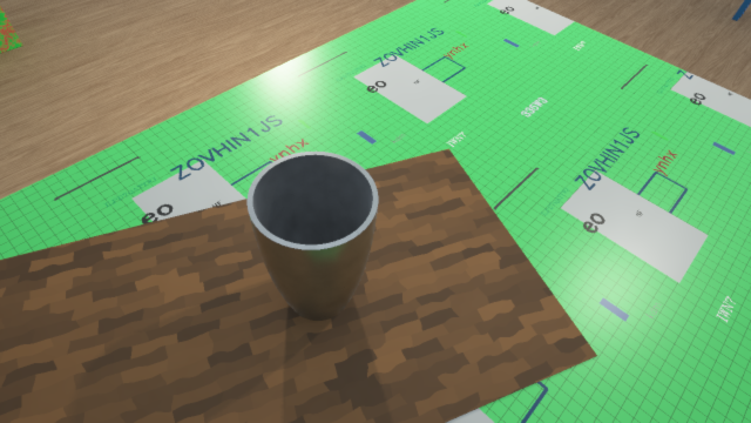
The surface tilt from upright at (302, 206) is 5 deg.
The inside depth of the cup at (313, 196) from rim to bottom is 12.8 centimetres.
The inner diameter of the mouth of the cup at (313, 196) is 8.2 centimetres.
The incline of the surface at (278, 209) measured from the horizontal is 86 deg.
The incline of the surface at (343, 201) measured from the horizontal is 86 deg.
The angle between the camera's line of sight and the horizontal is 50 deg.
